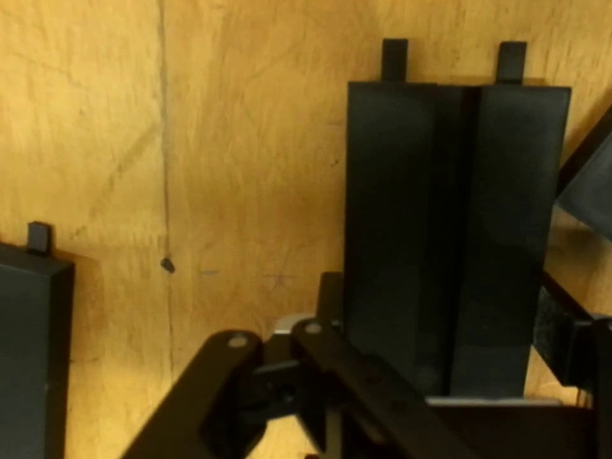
[request] Depth to the black grooved bar near column 394, row 191, please.
[reply] The depth is 133 millimeters.
[request] From the camera, how far is the surface at column 333, row 96?
[reply] Maybe 152 millimeters.
[request] Work out how far the surface at column 297, row 94 is from the camera's viewpoint.
[reply] About 154 millimeters.
